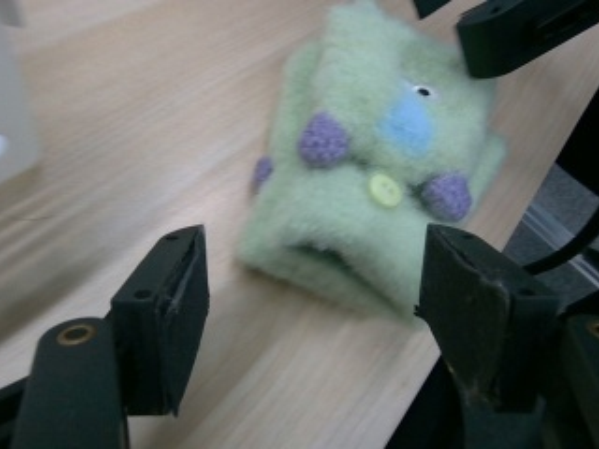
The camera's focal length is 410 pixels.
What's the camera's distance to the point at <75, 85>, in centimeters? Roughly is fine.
About 15cm.
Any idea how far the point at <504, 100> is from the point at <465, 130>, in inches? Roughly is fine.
About 5in.
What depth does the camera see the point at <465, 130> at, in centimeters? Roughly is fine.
About 14cm.
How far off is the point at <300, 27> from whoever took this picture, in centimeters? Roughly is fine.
About 21cm.
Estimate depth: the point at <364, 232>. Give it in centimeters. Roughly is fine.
About 12cm.
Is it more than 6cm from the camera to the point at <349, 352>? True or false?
True.
